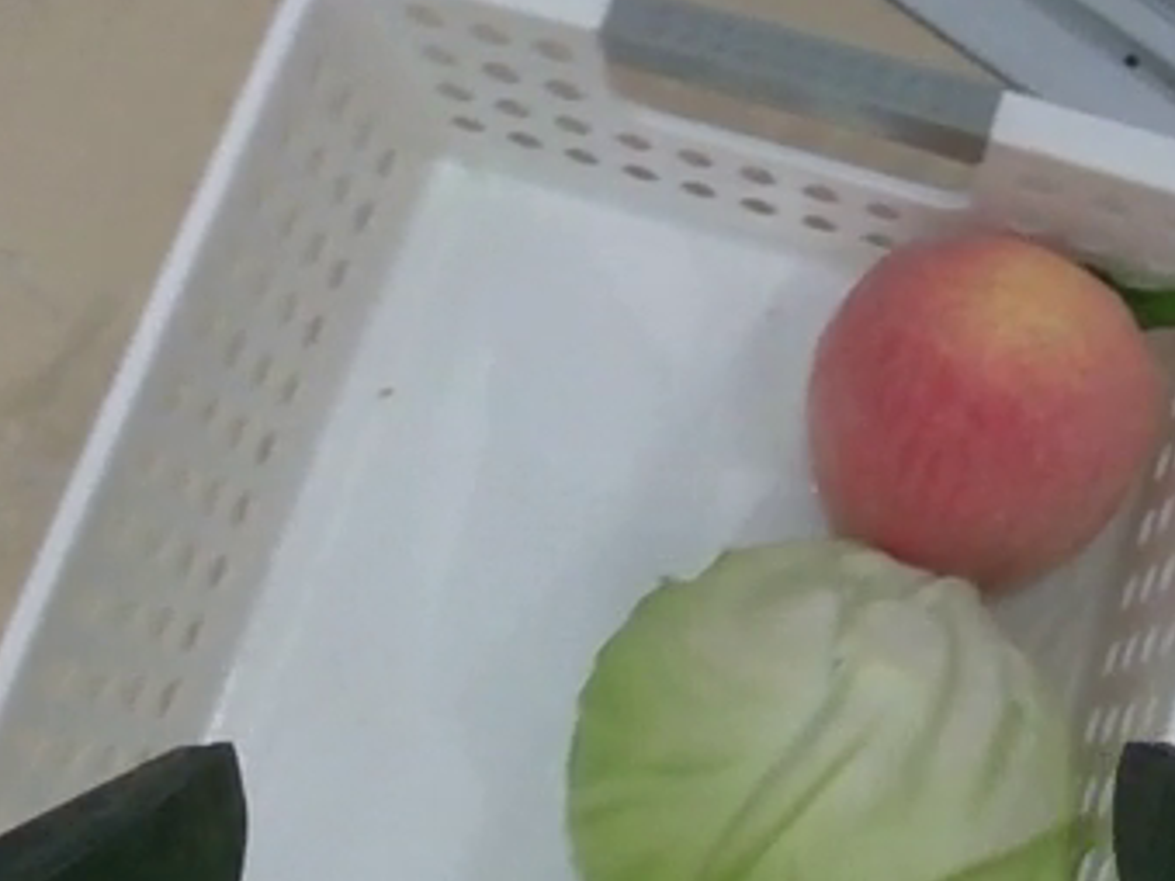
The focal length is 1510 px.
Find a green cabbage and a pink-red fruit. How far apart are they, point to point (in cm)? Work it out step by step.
Green cabbage: pixel (823, 792), depth ≈ 24.9 cm
Pink-red fruit: pixel (982, 407), depth ≈ 28.7 cm
Difference in the image plane ≈ 7.2 cm
Depth difference = 28.7 − 24.9 = 3.8 cm
Distance = √(difference in the image plane² + depth difference²) = √(7.2² + 3.8²) = 8.1 cm
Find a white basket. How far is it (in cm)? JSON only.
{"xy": [244, 362], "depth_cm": 32.7}
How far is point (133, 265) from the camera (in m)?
0.39
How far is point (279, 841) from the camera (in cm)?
34.5
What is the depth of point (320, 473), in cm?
36.6
